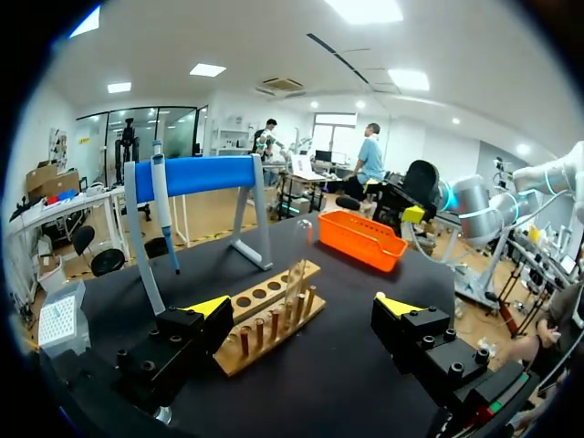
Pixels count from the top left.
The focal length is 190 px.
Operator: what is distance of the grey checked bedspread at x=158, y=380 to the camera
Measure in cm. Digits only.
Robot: not visible
Operator: Is the rack at x=275, y=320 nearer the camera than point x=283, y=93 is?
Robot: yes
Operator: Report the depth value at point x=349, y=246. Measure in cm. Digits only.
Robot: 59
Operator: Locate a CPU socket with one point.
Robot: not in frame
